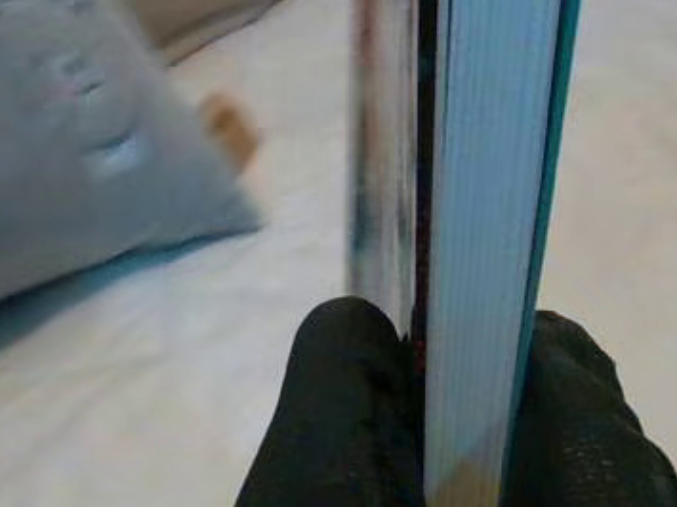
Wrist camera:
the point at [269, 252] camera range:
41.1cm
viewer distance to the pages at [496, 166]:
6.3cm
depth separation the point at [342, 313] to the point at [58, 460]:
23.4cm
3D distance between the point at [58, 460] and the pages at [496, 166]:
30.0cm
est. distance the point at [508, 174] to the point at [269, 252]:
35.2cm
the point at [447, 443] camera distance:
6.9cm
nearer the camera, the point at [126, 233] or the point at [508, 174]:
the point at [508, 174]
